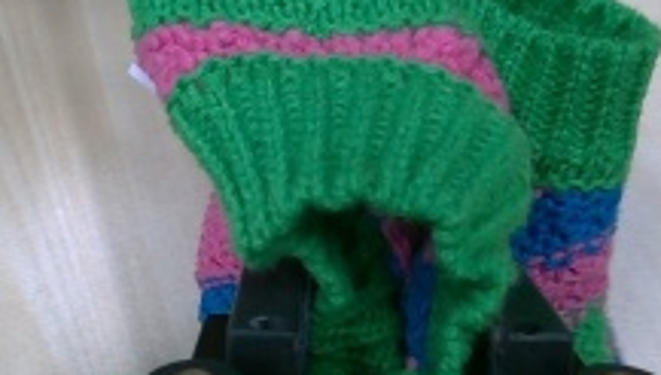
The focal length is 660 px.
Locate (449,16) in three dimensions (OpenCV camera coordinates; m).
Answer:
(0.016, -0.023, 0.093)

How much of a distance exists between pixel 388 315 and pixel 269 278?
18 millimetres

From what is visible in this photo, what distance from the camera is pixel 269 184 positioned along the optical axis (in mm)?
81

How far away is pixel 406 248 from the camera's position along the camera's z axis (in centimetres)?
8.9

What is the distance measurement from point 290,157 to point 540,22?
0.050m

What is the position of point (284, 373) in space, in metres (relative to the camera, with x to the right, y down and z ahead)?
(-0.005, 0.021, 0.074)

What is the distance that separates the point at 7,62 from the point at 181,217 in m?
0.068

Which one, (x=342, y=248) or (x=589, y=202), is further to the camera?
(x=589, y=202)

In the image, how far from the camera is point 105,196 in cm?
16.5

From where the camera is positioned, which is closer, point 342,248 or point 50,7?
point 342,248

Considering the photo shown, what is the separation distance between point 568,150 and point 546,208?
10mm

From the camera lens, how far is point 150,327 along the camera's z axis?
6.06 inches

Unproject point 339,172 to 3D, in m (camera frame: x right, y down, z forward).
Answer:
(0.001, -0.002, 0.081)

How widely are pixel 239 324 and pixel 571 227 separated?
2.41 inches

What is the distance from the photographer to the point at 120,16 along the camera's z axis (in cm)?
18.2

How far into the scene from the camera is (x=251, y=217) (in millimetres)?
81

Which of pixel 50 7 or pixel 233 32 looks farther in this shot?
pixel 50 7

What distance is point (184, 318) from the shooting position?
15.4 cm

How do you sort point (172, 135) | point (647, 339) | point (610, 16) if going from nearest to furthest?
point (610, 16) → point (647, 339) → point (172, 135)

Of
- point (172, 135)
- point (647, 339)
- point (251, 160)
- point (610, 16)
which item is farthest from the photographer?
point (172, 135)

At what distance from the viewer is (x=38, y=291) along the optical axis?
15.7 centimetres

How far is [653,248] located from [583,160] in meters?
0.065

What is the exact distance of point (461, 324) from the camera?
3.09 inches
